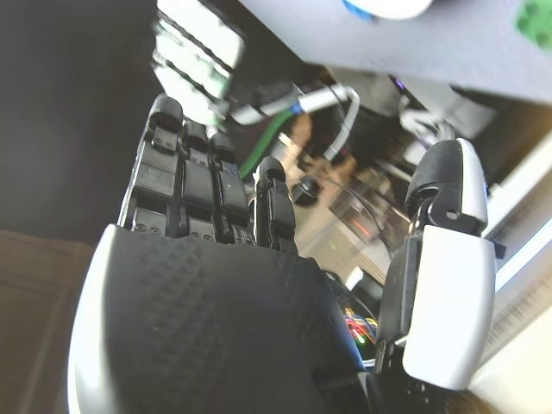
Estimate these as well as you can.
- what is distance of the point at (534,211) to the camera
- 45.2 cm.
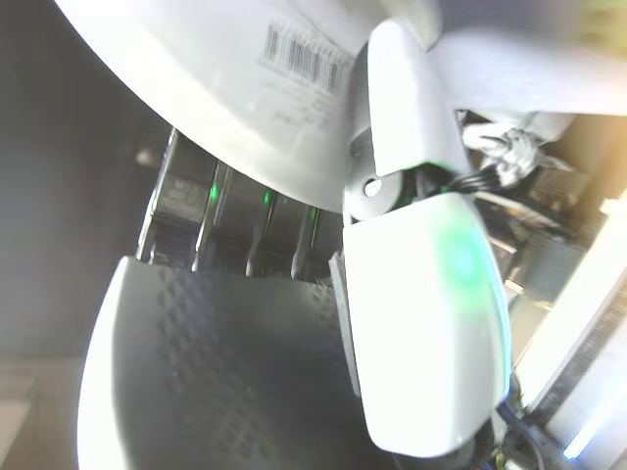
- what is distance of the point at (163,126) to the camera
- 85.6 cm.
